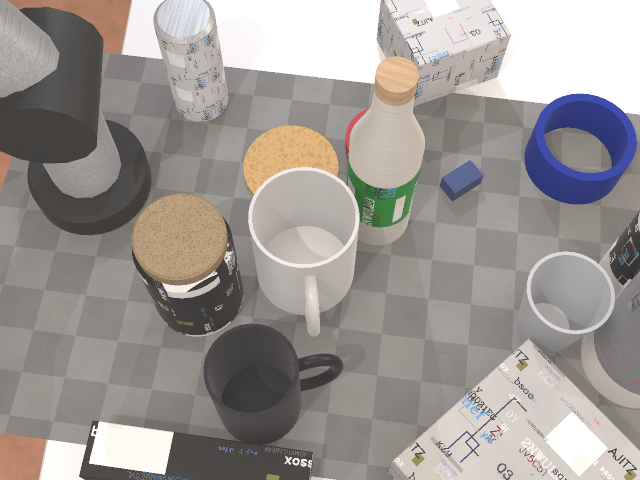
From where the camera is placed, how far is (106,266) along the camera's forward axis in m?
0.81

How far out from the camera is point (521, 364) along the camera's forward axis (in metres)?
0.71

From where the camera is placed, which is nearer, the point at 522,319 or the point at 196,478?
the point at 196,478

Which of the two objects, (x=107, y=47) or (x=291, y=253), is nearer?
(x=291, y=253)

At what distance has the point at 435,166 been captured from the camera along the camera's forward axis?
33.46 inches

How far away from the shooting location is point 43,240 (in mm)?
817

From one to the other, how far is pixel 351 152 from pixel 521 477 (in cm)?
28.2

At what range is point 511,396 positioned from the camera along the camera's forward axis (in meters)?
0.70

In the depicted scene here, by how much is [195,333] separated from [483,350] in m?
0.25

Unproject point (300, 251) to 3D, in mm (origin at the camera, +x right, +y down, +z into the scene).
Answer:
(-18, 11, 809)

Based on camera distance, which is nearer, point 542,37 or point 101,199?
point 101,199

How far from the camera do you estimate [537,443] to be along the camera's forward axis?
685 millimetres

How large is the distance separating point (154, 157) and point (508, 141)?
1.127ft

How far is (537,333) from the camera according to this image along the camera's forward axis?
72.6cm

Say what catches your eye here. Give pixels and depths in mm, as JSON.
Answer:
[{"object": "block", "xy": [461, 180], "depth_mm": 824}, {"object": "can", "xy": [192, 57], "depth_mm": 767}]

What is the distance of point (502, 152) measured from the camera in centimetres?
85.6

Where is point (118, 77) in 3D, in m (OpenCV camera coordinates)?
(-0.202, -0.163, 0.889)

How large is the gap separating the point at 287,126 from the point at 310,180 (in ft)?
0.47
